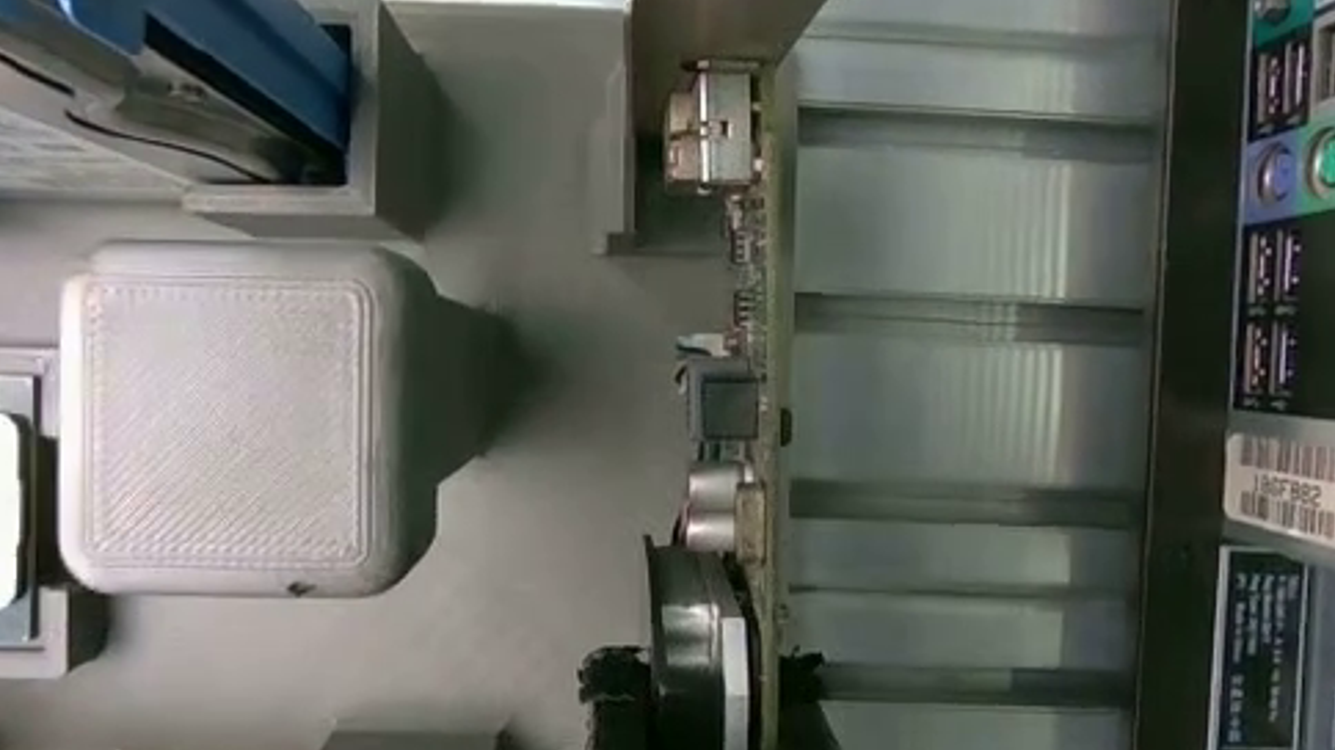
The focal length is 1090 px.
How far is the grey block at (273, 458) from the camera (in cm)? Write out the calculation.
Actual span ≈ 2.8 cm
Edge pixels: (273, 241), (273, 596)
Apparent span = 596 - 241 = 355 px
Distance from the camera = focal length × actual span / apparent span = 1090 × 2.8 / 355 = 8.6 cm
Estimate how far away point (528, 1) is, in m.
0.23
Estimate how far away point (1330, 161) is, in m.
0.19
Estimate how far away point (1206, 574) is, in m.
0.22
